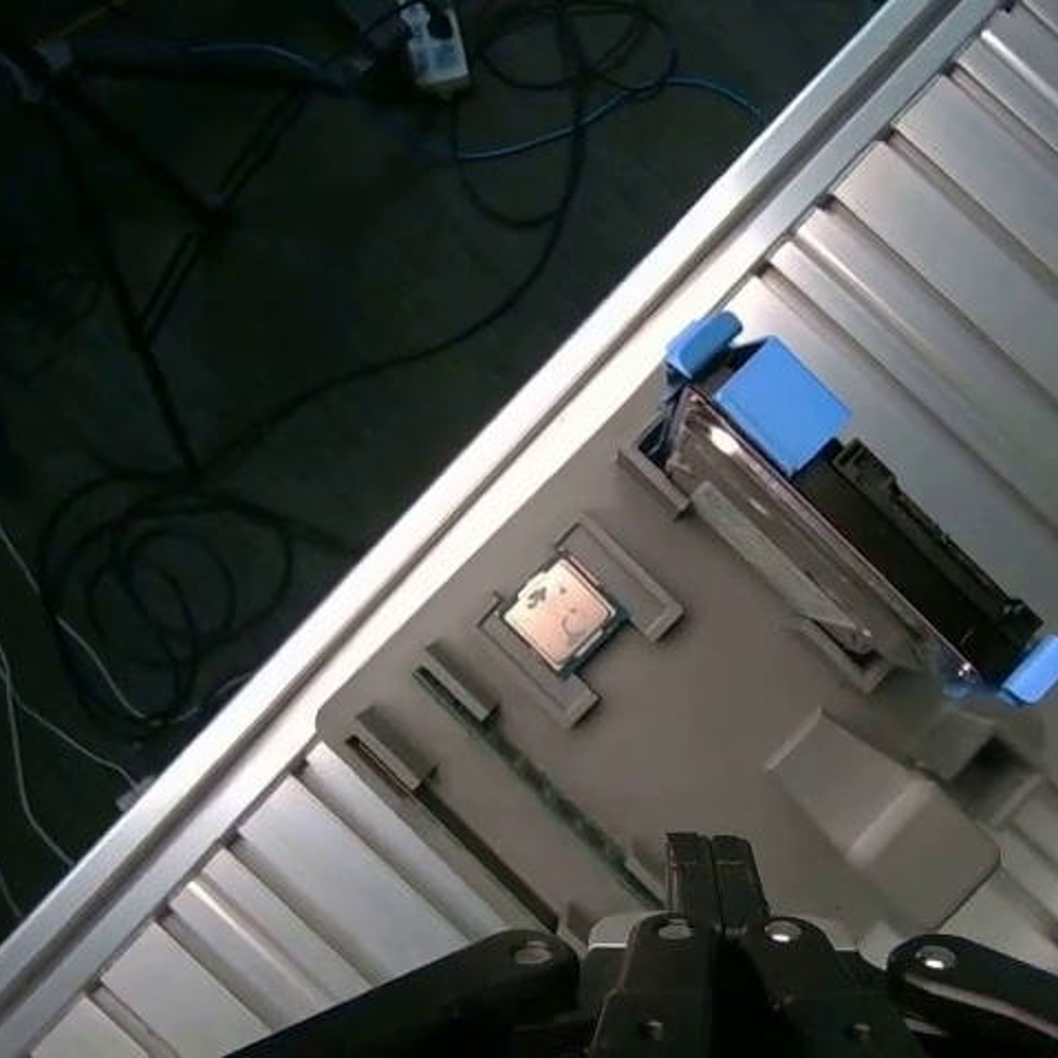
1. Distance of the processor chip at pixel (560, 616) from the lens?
Around 33.4 cm.
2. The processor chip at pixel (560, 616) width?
I'd put it at 3.5 cm.
